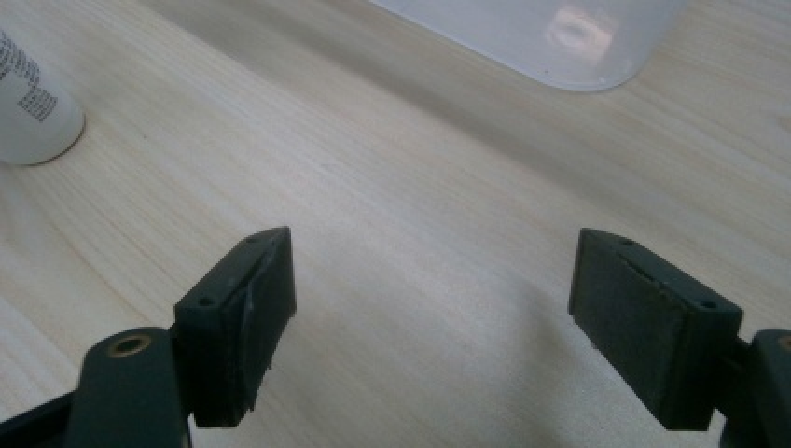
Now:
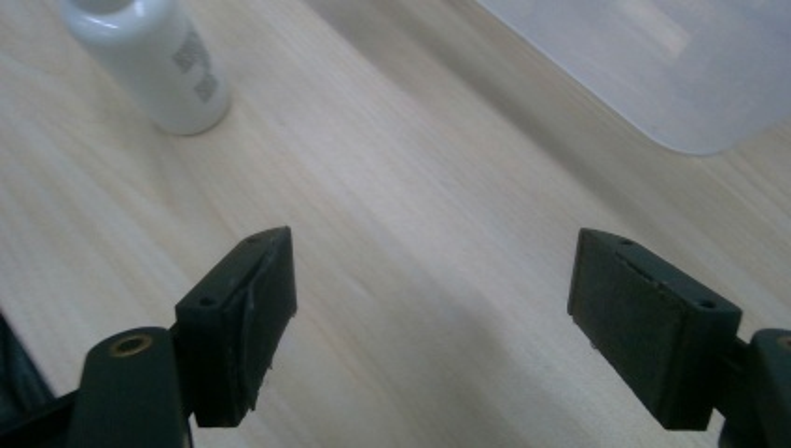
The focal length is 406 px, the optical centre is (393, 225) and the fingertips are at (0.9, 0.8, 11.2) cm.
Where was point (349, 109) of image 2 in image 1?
[217, 110]
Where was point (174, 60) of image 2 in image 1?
out of view
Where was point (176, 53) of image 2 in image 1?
out of view
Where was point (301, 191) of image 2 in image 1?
[165, 201]
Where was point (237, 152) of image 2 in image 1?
[93, 172]
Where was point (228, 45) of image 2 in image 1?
[86, 71]
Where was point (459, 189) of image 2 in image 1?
[343, 168]
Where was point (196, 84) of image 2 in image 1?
[21, 99]
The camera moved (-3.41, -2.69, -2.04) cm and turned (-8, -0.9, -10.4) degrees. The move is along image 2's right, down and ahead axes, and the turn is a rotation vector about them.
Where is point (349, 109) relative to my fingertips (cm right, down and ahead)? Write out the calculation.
Same point in image 1: (217, 110)
Lens distortion: small
Without the rotation = (217, 110) rotated by (8, 0.9, 10.4) degrees = (245, 15)
Disparity in x = 245 - 349 = -104 px
Pixels from centre = 245 - 393 = -148 px
Depth = (focal length * move right - pixels from centre * move ahead) / disparity = (406 * (-3.41) - (-148) * (-2.04)) / (-104) = (-1384.46 - 301.92) / (-104) = -1686.38 / (-104) = 16.2 cm
Right of the camera = (x - centre x) * depth / focal length = (349 - 393) * 16.2 / 406 = -1.8 cm
Down from the camera = (y - centre y) * depth / focal length = (109 - 225) * 16.2 / 406 = -4.6 cm
From the fingertips = (right, down, depth) - fingertips = (-1.8, -4.6, 16.2) - (0.9, 0.8, 11.2) = (-2.7, -5.4, 5.0) cm
Would the fingertips close on that exact spot? no
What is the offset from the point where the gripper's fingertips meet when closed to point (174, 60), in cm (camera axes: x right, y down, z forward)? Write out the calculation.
Same point in image 1: out of view, so can't triangulate
Depth by eye ~ 12.4 cm
Right of the camera = (x - centre x) * depth / focal length = (174 - 393) * 12.4 / 406 = -6.7 cm
Down from the camera = (y - centre y) * depth / focal length = (60 - 225) * 12.4 / 406 = -5.0 cm
From the fingertips = (right, down, depth) - fingertips = (-6.7, -5.0, 12.4) - (0.9, 0.8, 11.2) = (-7.6, -5.8, 1.2) cm
Would the fingertips close on that exact spot? no
